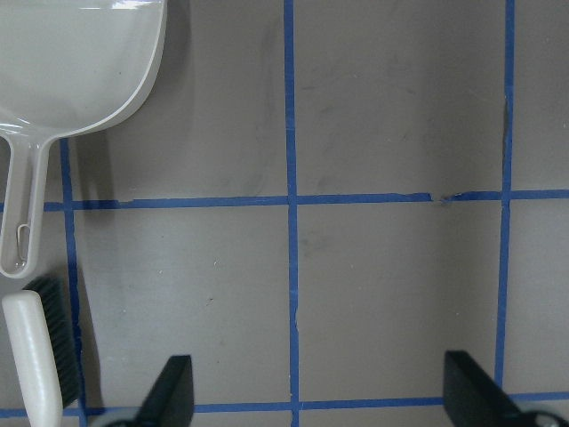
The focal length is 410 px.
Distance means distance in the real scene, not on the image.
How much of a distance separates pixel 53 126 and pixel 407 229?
397 mm

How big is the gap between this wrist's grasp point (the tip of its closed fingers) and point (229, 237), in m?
0.306

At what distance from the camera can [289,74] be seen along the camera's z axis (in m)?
0.437

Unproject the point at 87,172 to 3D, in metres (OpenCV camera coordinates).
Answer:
(-0.214, -0.046, 0.445)

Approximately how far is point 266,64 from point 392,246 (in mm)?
241

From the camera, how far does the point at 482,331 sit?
18.68 inches

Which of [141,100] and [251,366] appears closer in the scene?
[141,100]

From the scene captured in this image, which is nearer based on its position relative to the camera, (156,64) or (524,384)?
(156,64)

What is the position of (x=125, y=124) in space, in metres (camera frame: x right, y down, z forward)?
(-0.171, -0.096, 0.441)

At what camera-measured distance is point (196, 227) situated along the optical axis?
0.454 meters

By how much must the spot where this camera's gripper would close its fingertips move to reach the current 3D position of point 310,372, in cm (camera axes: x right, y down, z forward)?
(1.7, 12.3, 31.5)

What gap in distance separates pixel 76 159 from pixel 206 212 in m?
0.150

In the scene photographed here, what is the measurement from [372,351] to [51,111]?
44.0 cm

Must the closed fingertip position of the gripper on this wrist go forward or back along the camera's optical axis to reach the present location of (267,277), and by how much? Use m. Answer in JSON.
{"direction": "forward", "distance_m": 0.301}

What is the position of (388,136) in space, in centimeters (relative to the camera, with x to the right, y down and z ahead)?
(11.2, -8.5, 44.7)

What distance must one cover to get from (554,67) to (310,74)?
0.263 metres

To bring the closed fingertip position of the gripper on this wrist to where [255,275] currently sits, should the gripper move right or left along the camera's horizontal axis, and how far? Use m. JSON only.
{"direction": "left", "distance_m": 0.046}

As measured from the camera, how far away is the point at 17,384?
0.467 m

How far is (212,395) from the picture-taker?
47.5cm

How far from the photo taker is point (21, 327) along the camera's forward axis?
400 millimetres

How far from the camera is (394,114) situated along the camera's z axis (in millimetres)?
444

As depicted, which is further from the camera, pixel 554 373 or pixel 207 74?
pixel 554 373

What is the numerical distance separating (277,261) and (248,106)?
0.172 meters

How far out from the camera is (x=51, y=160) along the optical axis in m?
0.443

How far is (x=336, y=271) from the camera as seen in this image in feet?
1.518
